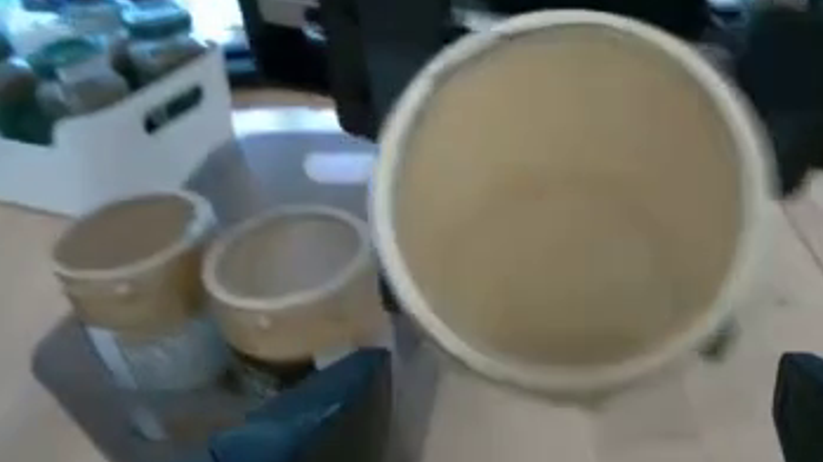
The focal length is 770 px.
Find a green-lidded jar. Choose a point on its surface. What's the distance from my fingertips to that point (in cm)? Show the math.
Where the fingertips would meet: at (586, 390), depth ≈ 11.0 cm
Green-lidded jar: at (81, 86), depth ≈ 46.3 cm
Ahead = object depth - fingertip depth = 46.3 - 11.0 = 35.3 cm
Right of the fingertips ≈ -27.5 cm
Down from the fingertips ≈ -12.4 cm
Distance = √(ahead² + right² + down²) = √(35.3² + (-27.5)² + (-12.4)²) = 46.4 cm
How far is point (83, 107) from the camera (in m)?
0.461
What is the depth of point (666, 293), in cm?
11.1
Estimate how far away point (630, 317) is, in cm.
11.3
